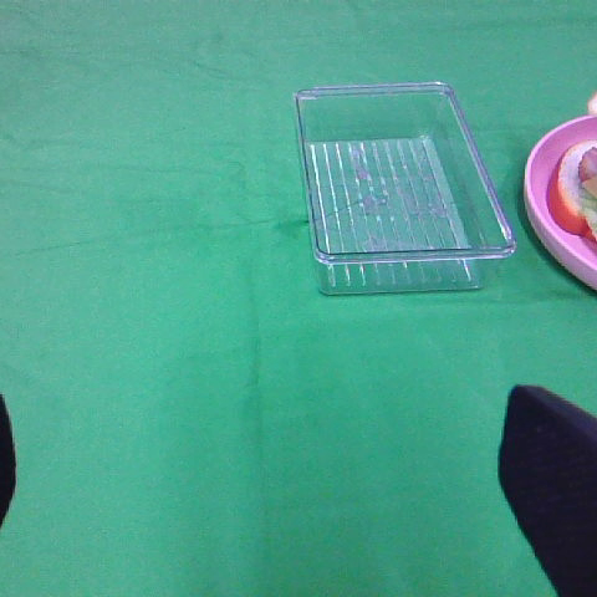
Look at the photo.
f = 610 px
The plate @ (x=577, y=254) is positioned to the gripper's right.
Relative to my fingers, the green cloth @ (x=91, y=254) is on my left.
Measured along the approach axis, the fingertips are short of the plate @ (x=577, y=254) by 30.7cm.
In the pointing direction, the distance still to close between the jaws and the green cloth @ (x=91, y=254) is 34.7cm.
